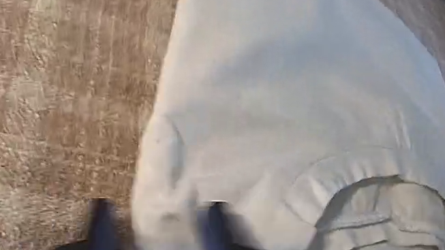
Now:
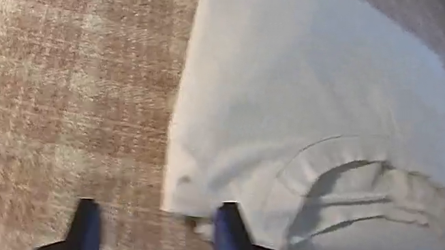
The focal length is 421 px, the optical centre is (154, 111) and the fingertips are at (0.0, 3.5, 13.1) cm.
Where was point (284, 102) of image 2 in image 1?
[282, 108]
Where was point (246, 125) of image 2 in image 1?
[238, 140]
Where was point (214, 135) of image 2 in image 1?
[200, 155]
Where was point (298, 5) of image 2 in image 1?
out of view
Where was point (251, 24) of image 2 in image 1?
[248, 7]
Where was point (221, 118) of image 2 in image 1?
[209, 132]
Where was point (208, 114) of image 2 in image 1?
[195, 127]
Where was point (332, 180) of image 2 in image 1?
[340, 203]
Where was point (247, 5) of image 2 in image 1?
out of view
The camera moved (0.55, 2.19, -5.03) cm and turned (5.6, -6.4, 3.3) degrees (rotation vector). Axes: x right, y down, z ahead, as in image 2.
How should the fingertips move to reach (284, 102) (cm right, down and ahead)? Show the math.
Match in image 1: (282, 108)
Lens distortion: small
Without the rotation = (282, 108) rotated by (-5.6, 6.4, -3.3) degrees = (337, 141)
Disparity in x = 337 − 284 = 53 px
Pixels from centre = 337 − 154 = 183 px
Depth = (focal length × move right − pixels from centre × move ahead) / disparity = (421 × 0.55 − 183 × (-5.03)) / 53 = (231.55 − (-920.49)) / 53 = 1152.04 / 53 = 21.7 cm
Right of the camera ≈ 6.9 cm
Down from the camera ≈ -0.5 cm
Offset = (right, down, depth) − fingertips = (6.9, -0.5, 21.7) − (0.0, 3.5, 13.1) = (6.9, -4.0, 8.6) cm
Would closing now pinch that exact spot? no
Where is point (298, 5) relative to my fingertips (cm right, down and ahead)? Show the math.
Match in image 1: out of view, so can't triangulate
Depth ≈ 26.0 cm
Right of the camera ≈ 9.5 cm
Down from the camera ≈ -7.0 cm
Offset = (right, down, depth) − fingertips = (9.5, -7.0, 26.0) − (0.0, 3.5, 13.1) = (9.5, -10.5, 12.9) cm
Would closing now pinch that exact spot? no
